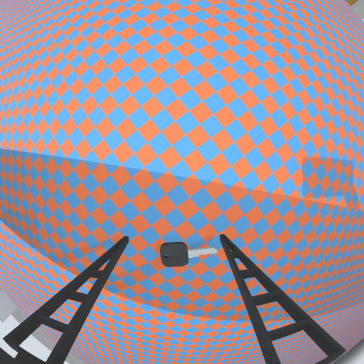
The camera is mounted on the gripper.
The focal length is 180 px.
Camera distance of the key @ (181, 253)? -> ~0.140 m.
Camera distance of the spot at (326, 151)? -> ~0.128 m.
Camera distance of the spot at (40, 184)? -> ~0.138 m.
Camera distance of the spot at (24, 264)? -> ~0.156 m.
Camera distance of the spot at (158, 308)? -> ~0.156 m.
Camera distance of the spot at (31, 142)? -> ~0.131 m.
